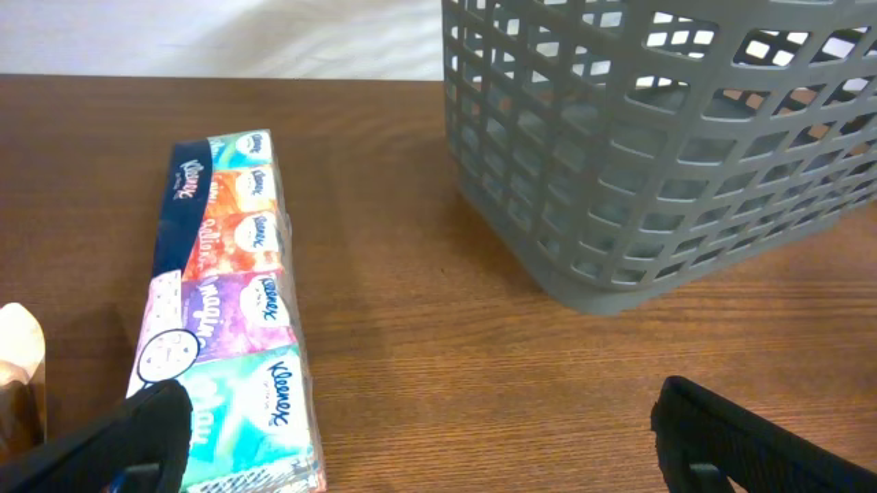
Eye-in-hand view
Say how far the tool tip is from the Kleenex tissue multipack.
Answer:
5.8 in
